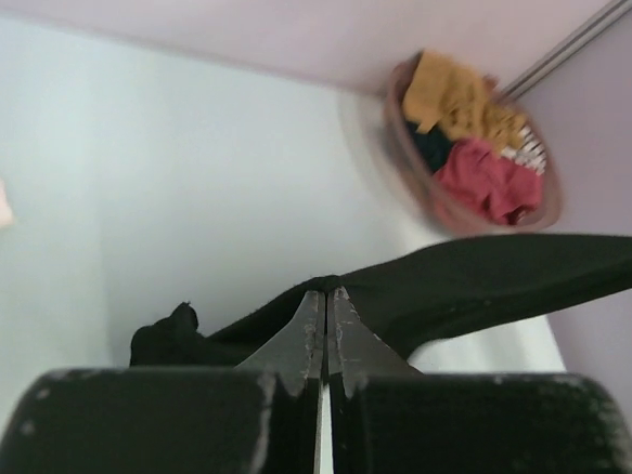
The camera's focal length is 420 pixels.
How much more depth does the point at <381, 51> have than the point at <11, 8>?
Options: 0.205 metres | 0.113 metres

0.205 metres

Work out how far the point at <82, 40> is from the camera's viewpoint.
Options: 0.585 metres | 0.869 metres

0.585 metres

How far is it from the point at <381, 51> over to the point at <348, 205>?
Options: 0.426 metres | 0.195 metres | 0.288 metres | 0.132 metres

0.288 metres

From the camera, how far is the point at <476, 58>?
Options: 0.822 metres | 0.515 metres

0.822 metres

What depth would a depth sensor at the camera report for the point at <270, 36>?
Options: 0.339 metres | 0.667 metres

0.667 metres

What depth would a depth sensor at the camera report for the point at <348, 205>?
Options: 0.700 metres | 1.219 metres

0.700 metres

